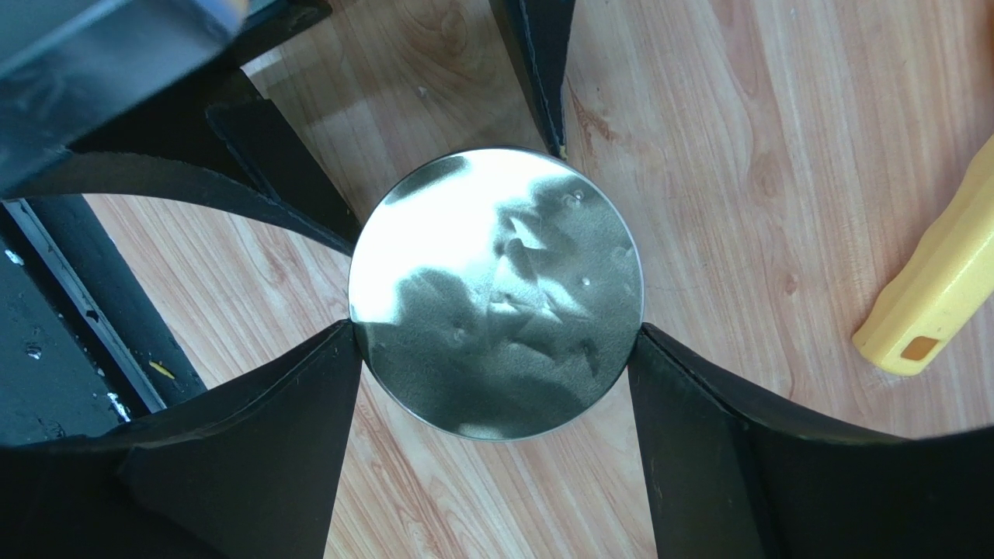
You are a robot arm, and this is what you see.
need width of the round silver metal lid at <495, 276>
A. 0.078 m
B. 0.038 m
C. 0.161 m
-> A. 0.078 m
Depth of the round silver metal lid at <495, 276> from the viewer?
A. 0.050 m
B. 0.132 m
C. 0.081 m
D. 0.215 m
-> B. 0.132 m
